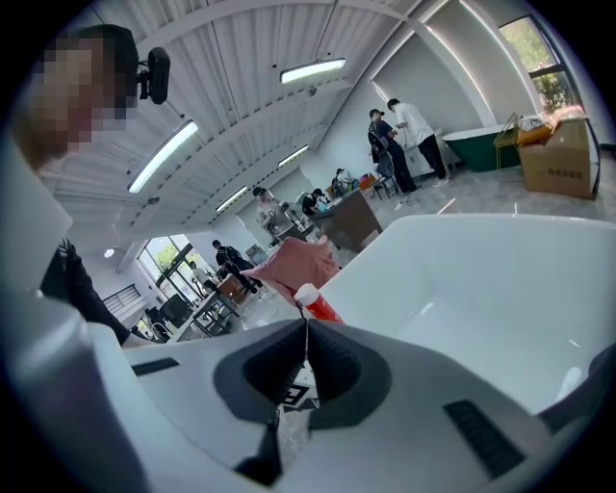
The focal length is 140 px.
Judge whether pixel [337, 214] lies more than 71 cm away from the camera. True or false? True.
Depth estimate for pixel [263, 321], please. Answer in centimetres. 210 cm.
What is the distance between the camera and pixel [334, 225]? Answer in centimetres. 187 cm.
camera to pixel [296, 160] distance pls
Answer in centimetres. 459 cm.
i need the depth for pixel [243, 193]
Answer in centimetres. 421 cm.
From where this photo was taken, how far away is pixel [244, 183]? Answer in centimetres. 416 cm.
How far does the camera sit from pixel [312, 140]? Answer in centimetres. 449 cm.
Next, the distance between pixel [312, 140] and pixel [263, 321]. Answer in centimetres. 559 cm.
